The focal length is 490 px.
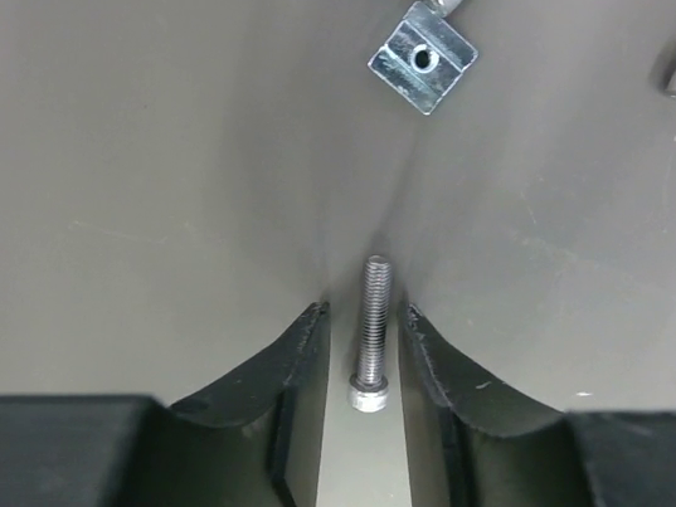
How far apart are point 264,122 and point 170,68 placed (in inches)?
1.07

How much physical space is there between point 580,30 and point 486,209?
0.163ft

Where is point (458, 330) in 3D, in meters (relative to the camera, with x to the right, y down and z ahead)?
(0.037, 0.024, 0.150)

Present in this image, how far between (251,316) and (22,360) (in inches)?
3.11

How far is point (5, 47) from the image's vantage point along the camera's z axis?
0.417 ft

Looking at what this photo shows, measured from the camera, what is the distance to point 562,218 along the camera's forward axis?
135 mm

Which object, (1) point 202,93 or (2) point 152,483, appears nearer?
(2) point 152,483

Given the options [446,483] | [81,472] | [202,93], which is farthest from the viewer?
[202,93]

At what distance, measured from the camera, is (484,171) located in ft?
0.432

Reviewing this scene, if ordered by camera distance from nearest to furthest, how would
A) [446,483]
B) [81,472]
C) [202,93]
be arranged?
1. [81,472]
2. [446,483]
3. [202,93]

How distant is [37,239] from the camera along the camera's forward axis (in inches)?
5.79

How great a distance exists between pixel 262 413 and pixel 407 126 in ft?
0.284

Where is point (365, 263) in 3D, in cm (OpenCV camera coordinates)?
(0.8, 0.3, 14.4)

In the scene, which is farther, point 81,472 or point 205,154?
point 205,154

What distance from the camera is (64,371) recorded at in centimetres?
16.5

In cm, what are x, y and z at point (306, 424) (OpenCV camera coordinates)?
(-0.6, 3.3, 9.4)

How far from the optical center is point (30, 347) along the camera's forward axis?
16.2cm

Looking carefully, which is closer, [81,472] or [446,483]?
[81,472]

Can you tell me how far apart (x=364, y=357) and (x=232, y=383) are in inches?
2.92

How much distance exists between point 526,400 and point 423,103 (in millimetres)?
78

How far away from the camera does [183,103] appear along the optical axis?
130mm

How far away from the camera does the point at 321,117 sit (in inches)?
5.08

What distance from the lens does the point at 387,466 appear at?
0.173 m
